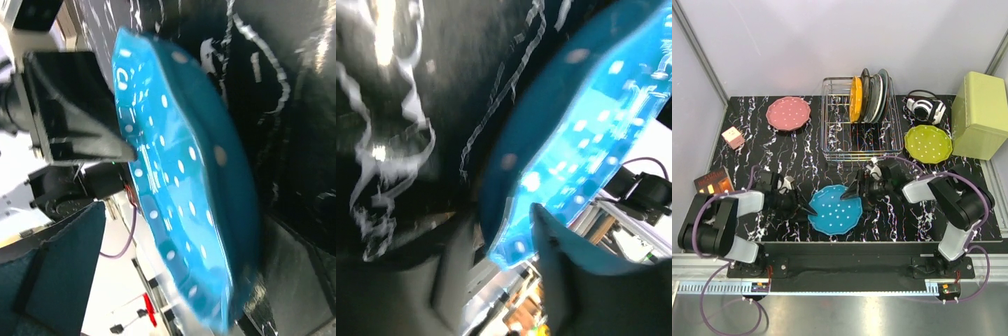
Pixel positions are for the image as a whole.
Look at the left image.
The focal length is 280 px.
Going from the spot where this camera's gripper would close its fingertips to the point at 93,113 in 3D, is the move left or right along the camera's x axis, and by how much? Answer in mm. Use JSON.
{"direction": "left", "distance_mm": 73}

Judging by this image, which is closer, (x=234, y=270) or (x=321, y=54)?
(x=321, y=54)

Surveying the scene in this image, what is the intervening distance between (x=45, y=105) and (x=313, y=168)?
0.740 ft

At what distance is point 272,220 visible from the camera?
4.42 inches

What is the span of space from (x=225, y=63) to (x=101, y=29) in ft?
0.719

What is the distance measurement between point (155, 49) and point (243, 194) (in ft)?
0.234

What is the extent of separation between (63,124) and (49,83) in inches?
1.53

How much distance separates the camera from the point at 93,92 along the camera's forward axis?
0.266 m

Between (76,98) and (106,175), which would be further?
(106,175)

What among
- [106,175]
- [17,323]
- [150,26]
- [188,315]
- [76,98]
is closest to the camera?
[17,323]

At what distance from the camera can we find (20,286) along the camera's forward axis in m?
0.072

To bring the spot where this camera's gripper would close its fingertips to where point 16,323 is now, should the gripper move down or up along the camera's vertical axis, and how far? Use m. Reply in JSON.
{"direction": "down", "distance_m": 0.019}

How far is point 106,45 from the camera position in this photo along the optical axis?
0.298 m

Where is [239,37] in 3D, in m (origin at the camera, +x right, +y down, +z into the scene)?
(0.029, -0.053, 0.109)

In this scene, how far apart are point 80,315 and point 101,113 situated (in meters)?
0.184

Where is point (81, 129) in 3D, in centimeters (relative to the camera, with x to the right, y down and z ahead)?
(-7.9, -3.6, 25.6)

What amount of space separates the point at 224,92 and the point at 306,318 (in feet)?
0.326

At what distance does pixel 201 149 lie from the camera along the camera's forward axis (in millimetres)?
100

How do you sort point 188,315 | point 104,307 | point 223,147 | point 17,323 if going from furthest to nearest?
point 104,307 → point 188,315 → point 223,147 → point 17,323

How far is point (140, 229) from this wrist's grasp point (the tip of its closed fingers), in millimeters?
545

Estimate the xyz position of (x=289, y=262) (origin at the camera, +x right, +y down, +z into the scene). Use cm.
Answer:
(4.3, 3.4, 9.5)

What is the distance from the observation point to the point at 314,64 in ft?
0.273

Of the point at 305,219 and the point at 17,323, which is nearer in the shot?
the point at 17,323

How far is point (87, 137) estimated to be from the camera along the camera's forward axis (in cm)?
25.8

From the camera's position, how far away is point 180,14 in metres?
0.143

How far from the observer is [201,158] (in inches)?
3.93

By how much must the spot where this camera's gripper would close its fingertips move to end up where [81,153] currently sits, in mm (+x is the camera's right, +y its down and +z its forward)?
(-88, -35, 117)
